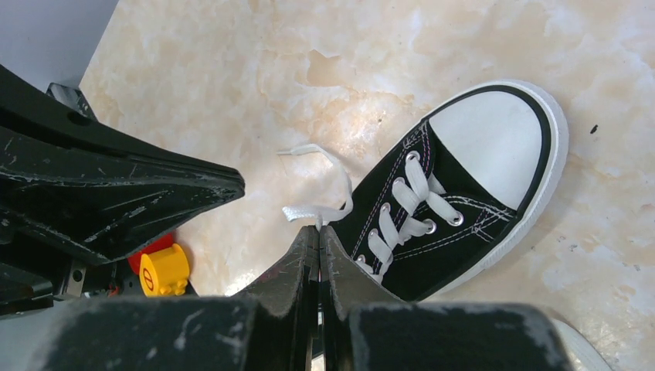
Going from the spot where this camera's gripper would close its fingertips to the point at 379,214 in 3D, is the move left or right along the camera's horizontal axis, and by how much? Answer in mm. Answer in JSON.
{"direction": "right", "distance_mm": 35}

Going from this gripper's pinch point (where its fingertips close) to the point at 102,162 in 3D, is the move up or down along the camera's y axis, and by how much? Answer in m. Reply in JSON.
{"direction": "up", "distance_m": 0.031}

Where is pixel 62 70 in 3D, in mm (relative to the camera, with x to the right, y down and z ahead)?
(-404, -178, 503)

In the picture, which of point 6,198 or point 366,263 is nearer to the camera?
point 6,198

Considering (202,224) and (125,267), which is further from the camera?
(125,267)

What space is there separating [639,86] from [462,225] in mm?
118

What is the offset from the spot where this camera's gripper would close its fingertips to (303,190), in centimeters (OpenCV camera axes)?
(-1.6, -1.8, 12.8)

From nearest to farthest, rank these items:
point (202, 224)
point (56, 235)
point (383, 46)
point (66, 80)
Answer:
point (56, 235)
point (383, 46)
point (202, 224)
point (66, 80)

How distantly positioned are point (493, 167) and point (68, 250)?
0.713 ft

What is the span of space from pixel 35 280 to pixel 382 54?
24.6 centimetres

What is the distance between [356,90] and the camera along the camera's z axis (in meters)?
0.26

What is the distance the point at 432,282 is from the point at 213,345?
188 mm

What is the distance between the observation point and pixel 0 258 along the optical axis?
0.465 feet

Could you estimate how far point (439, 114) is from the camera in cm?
19.3

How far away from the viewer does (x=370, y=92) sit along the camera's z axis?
25.1 cm

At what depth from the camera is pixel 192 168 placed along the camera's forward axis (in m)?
0.17

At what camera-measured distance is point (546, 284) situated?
19.2cm

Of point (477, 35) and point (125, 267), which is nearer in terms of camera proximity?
point (477, 35)

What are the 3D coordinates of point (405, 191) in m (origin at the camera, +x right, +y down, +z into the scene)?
(0.043, 0.002, 0.188)

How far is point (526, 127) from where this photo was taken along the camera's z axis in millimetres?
167

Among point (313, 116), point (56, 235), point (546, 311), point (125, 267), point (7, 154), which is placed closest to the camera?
point (7, 154)

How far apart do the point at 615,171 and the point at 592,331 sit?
3.47 inches

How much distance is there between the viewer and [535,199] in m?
0.17

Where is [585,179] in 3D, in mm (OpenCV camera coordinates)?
(145, -5, 185)

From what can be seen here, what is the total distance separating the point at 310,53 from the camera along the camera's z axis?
0.28 m

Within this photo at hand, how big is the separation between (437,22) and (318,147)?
0.405ft

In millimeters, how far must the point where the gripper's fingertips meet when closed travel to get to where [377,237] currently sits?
54
